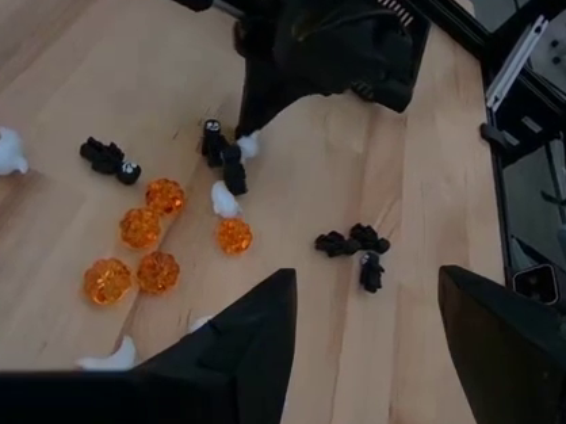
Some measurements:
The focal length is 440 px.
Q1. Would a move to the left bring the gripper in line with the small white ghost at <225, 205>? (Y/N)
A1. Y.

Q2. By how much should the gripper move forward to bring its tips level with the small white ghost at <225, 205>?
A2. Still 7.0 inches.

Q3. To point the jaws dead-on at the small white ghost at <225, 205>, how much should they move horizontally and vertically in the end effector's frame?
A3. It's 3.3 inches left and 1.6 inches down in the gripper's frame.

